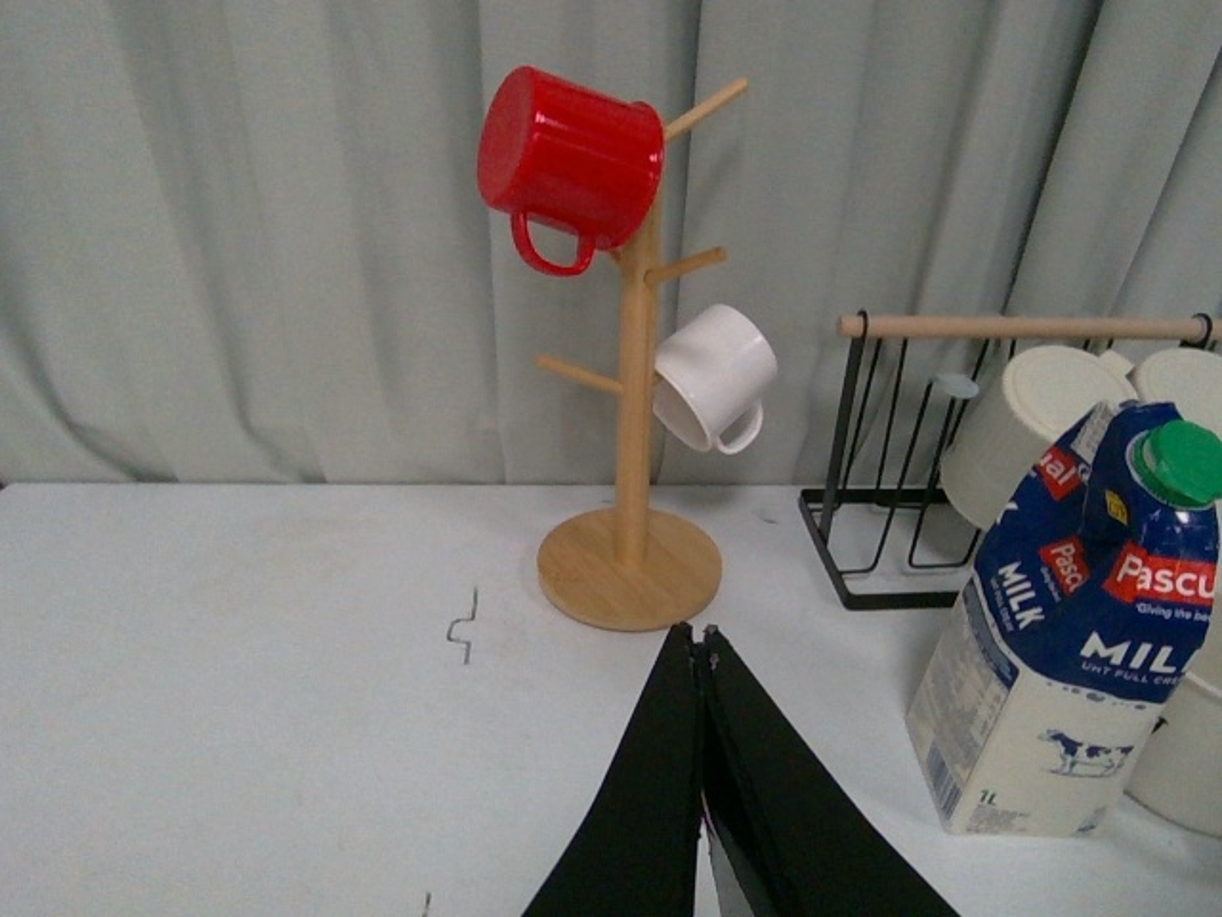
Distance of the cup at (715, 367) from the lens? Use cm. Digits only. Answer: 45.5
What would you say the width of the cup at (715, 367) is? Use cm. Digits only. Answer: 8.5
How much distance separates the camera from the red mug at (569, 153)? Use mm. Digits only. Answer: 341
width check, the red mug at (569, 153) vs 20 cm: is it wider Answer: No
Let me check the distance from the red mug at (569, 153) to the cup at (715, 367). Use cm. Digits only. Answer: 16.2
